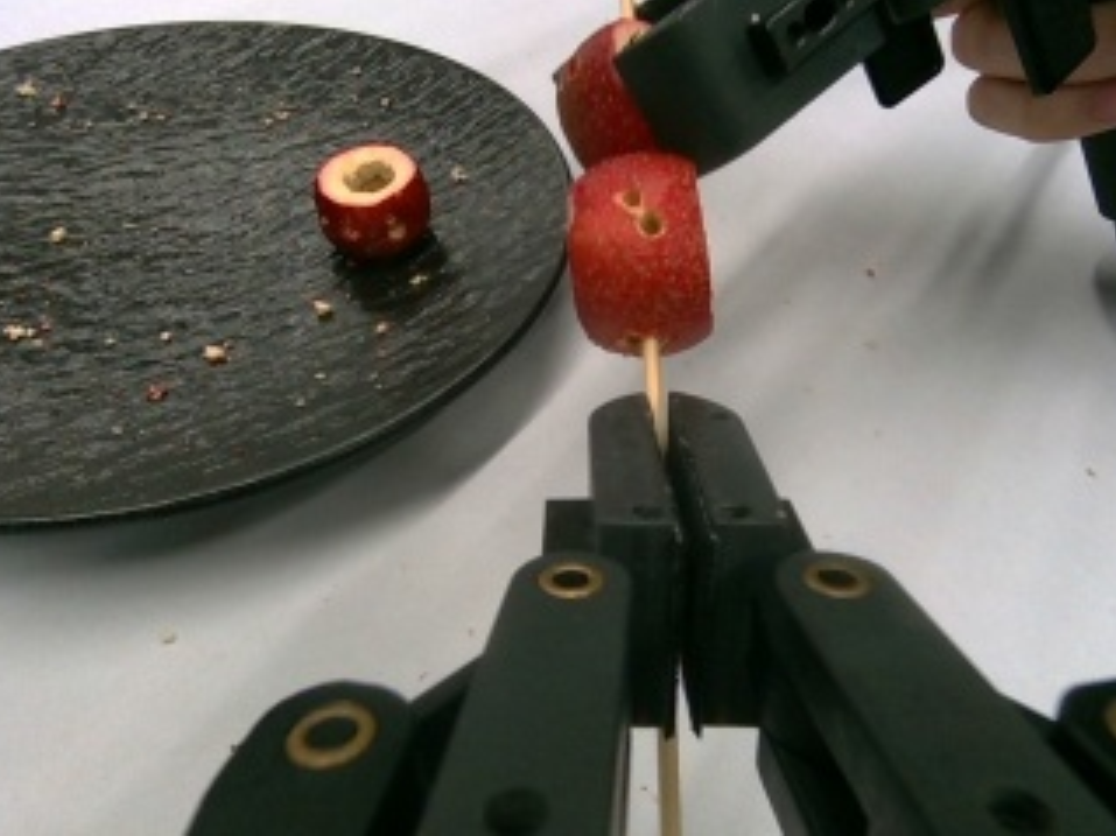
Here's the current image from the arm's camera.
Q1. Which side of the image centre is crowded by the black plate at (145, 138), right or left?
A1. left

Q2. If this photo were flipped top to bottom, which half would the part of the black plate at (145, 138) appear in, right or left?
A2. left

